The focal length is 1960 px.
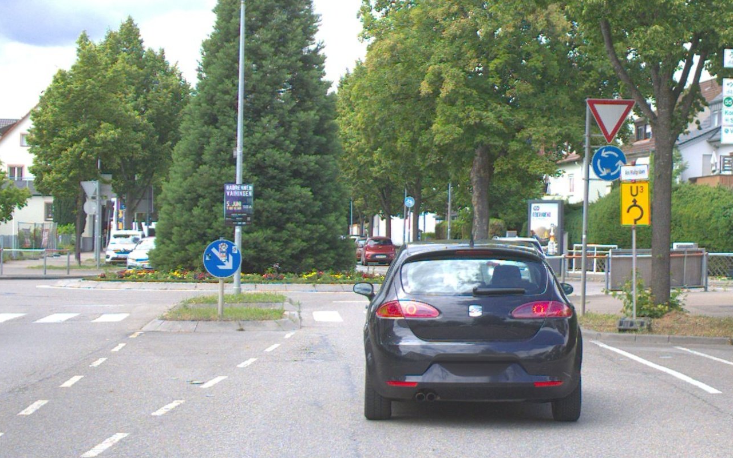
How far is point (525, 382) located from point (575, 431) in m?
0.91

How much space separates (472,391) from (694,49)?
44.9 feet

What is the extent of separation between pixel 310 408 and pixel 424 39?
58631 mm

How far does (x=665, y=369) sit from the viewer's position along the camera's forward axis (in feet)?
72.2

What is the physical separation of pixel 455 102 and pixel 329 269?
2300 cm

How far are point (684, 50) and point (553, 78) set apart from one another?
1949 inches

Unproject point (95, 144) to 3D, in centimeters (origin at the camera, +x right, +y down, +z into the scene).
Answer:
(-1105, -340, 8028)

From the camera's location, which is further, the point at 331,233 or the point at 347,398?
the point at 331,233

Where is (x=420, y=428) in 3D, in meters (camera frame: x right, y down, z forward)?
(0.42, 1.55, 15.26)

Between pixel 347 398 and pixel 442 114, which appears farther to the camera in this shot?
pixel 442 114

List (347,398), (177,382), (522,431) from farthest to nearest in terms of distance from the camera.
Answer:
(177,382) > (347,398) > (522,431)

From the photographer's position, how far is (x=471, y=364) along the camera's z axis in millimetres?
14541

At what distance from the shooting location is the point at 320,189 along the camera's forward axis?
53.2 m

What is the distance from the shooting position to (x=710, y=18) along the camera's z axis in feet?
90.6

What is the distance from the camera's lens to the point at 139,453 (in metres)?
13.4

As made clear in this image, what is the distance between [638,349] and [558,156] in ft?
158

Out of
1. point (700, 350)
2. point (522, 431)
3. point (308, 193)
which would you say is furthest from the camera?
point (308, 193)

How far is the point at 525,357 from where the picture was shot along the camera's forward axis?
579 inches

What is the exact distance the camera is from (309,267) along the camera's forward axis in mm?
53304

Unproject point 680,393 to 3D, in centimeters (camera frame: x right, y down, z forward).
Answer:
(301, 157, 1874)

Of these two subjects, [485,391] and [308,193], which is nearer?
[485,391]

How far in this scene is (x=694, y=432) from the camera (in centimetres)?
1522

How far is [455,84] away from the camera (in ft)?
253
